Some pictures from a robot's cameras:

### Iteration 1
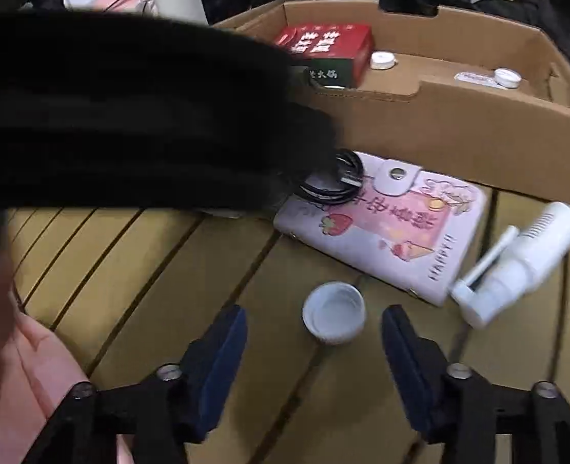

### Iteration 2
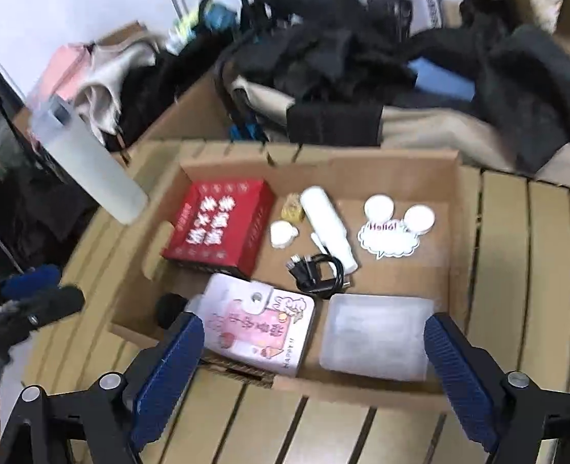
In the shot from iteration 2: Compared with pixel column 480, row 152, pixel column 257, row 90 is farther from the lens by 19.7 cm.
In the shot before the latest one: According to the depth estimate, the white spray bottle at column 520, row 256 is 12.1 cm from the camera.
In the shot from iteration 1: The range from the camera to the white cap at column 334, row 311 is 14.2 cm.
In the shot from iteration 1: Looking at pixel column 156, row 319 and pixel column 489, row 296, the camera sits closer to pixel column 489, row 296.
